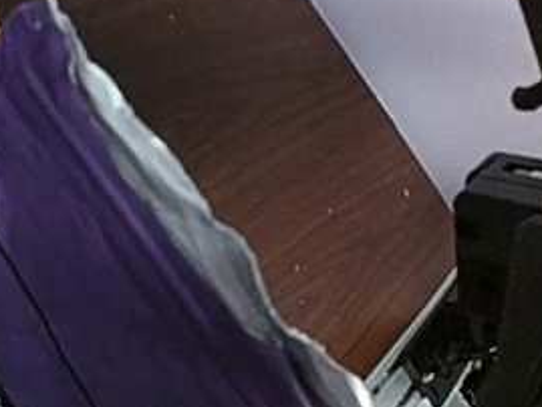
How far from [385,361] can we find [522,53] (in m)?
0.41

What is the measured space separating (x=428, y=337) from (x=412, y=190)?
0.19 meters

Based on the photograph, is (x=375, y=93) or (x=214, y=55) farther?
(x=375, y=93)

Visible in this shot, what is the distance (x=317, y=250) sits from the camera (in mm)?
632

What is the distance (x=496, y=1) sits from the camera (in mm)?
763

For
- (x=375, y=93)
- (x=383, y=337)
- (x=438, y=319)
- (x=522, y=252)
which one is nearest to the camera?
(x=522, y=252)

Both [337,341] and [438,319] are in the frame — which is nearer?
[337,341]

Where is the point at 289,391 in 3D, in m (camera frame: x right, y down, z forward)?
(0.003, 0.031, 0.108)

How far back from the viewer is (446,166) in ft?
2.89

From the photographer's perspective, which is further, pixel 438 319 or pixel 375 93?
pixel 375 93

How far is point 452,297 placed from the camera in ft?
2.43

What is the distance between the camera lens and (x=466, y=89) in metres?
0.83

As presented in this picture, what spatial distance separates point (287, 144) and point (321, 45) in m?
0.19

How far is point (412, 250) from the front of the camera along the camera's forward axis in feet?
2.41

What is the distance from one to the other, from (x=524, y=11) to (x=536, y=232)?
5.4 centimetres

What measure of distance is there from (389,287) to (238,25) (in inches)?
12.49

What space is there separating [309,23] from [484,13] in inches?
8.54

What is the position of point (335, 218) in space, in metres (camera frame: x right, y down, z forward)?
(0.064, 0.015, 0.671)

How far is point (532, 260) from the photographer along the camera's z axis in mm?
148

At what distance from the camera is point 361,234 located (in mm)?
689

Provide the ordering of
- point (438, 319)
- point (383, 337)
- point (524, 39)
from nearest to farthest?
point (383, 337)
point (438, 319)
point (524, 39)

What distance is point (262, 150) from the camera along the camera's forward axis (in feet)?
2.11

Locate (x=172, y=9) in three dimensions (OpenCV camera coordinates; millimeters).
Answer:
(-97, -192, 647)
